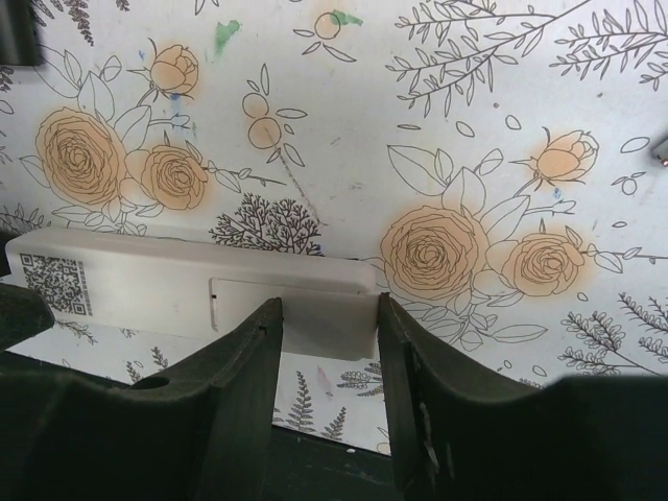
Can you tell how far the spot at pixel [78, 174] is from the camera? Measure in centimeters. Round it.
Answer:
~17 cm.
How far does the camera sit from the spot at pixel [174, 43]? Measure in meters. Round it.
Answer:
~0.14 m.
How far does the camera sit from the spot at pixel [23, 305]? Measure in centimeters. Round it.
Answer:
~13 cm.
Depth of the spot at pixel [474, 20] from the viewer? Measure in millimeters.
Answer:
~127 mm.
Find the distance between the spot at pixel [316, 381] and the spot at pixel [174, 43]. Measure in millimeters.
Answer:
~149 mm.
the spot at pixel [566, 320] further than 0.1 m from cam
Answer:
Yes.
